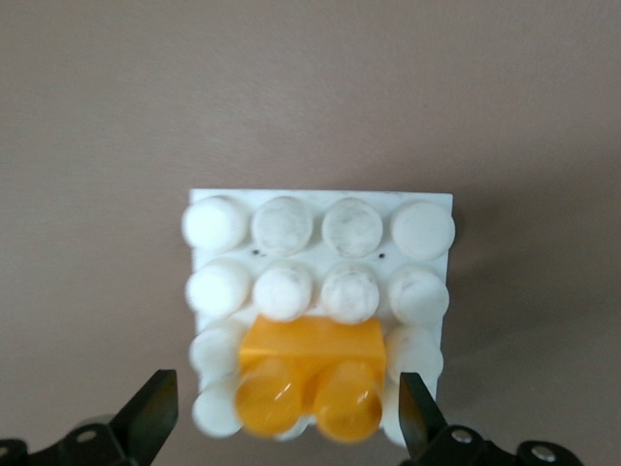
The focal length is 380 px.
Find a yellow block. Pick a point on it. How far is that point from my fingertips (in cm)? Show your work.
Where the fingertips would meet: at (289, 379), depth ≈ 16.4 cm
Yellow block: at (317, 366), depth ≈ 15.1 cm
Ahead = object depth - fingertip depth = 15.1 - 16.4 = -1.3 cm
Right of the fingertips ≈ 1.2 cm
Down from the fingertips ≈ -1.0 cm
Distance = √(ahead² + right² + down²) = √((-1.3)² + 1.2² + (-1.0)²) = 2.0 cm
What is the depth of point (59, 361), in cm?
20.2
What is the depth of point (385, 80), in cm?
17.0
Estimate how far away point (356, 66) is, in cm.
17.0
